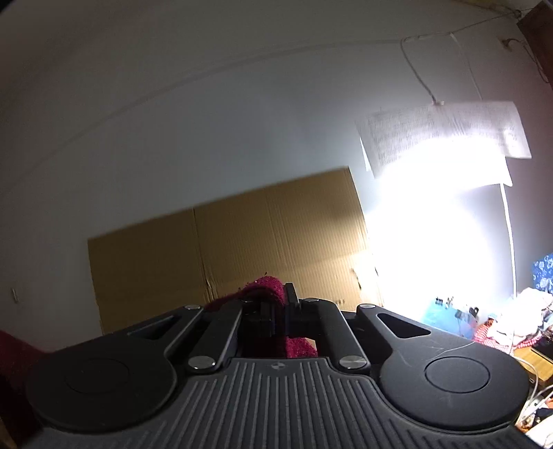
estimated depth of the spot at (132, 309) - 72.8 cm
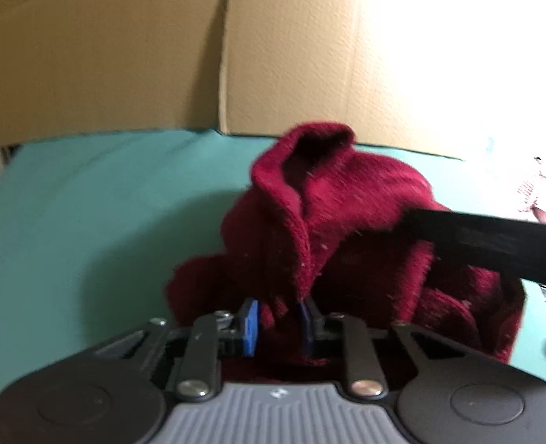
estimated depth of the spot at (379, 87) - 38.6 cm
